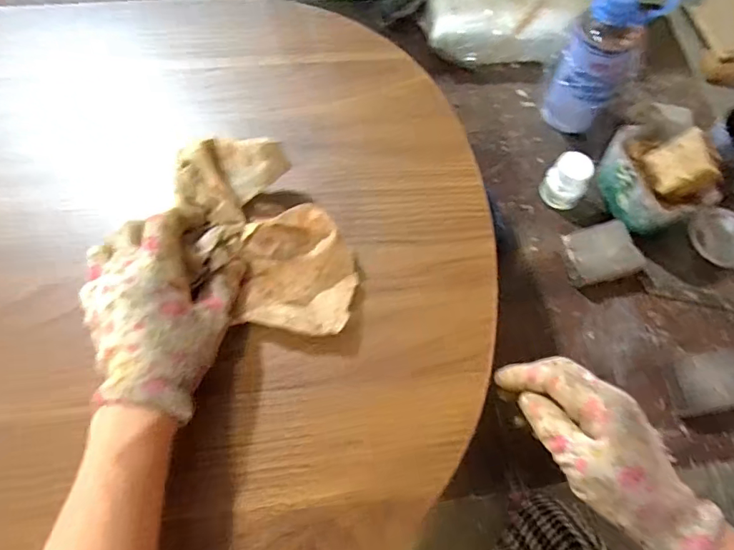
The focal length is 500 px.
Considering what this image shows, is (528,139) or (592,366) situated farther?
(528,139)

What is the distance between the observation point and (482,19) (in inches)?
22.28

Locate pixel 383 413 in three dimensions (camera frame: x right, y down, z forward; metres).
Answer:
(0.012, 0.097, 0.346)

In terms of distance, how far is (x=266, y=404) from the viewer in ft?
1.151

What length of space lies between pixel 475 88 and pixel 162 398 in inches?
19.00

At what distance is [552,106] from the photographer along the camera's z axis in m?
0.540

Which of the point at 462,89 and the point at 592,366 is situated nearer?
the point at 592,366

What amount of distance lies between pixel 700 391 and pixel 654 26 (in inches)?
17.68

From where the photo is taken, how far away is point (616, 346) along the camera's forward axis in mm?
463

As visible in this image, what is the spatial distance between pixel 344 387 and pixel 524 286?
22.9 centimetres

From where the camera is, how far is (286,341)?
0.366m

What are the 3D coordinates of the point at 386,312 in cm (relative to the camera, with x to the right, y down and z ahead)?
(1.5, 2.8, 37.1)

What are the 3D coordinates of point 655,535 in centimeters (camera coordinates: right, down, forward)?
(16.6, 15.0, 27.7)

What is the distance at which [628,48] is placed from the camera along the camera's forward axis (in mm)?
474

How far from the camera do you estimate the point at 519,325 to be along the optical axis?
1.594 feet

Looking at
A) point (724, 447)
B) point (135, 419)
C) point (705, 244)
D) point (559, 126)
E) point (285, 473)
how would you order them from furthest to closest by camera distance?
1. point (559, 126)
2. point (705, 244)
3. point (724, 447)
4. point (285, 473)
5. point (135, 419)

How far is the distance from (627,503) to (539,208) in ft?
1.053

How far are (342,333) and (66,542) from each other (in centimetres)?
19.4

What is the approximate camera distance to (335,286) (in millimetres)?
376

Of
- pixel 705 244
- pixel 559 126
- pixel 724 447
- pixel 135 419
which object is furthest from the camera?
pixel 559 126

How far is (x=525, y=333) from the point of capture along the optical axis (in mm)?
482

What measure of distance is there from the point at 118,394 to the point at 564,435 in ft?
0.890
